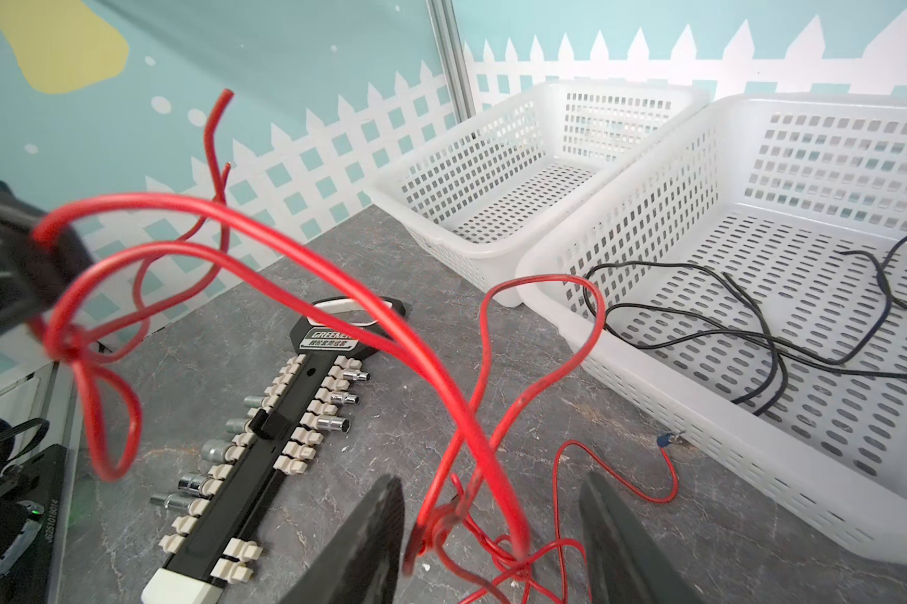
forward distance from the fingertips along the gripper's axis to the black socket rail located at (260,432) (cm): 16
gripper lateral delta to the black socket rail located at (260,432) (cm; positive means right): -20
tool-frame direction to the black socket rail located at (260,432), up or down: down
